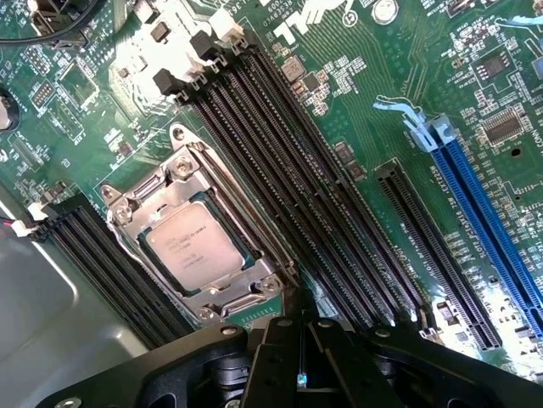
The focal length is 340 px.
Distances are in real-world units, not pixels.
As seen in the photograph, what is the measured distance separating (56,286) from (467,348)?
22.4 cm

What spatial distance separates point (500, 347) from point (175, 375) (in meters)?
0.144

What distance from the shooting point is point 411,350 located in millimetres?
93

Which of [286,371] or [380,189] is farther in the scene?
[380,189]

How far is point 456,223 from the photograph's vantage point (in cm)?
13.3

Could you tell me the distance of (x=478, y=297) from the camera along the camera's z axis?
142 mm

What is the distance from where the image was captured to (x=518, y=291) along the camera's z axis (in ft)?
0.414

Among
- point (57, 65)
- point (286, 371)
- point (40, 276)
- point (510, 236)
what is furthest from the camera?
point (40, 276)

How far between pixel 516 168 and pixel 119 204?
174 mm

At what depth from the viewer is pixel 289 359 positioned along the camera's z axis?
0.086 m

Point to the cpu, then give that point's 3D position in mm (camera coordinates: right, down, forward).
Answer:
[197,245], at (-36, 18, 163)

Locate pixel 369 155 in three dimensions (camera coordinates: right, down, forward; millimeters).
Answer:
(39, -21, 132)

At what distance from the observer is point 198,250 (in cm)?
16.4

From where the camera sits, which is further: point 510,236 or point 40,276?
point 40,276

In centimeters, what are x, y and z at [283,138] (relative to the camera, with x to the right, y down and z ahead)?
(0.5, -2.8, 13.3)

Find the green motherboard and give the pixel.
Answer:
(356, 76)

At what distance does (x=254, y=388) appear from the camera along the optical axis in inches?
2.88

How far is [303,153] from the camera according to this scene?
0.448ft
